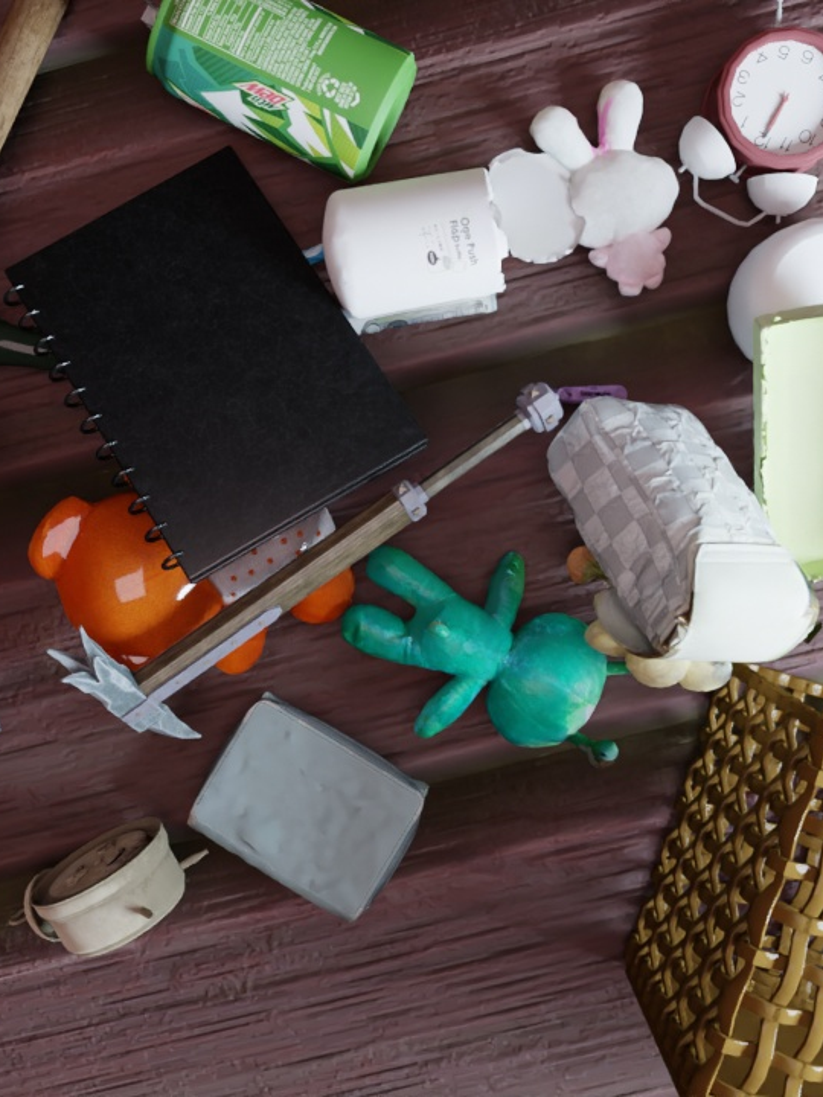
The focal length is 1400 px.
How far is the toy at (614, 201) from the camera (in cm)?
85.3
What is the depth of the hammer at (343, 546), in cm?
81.6
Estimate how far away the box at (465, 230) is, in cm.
83.4
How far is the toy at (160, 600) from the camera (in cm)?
86.2
